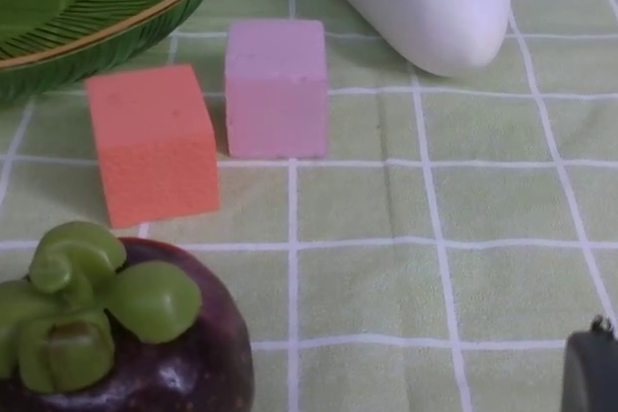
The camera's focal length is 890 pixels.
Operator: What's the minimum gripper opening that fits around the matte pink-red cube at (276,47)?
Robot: 1.3 inches
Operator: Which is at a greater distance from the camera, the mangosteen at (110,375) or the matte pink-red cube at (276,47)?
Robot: The matte pink-red cube
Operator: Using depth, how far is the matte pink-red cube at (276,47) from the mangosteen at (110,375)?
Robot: 5.6 inches
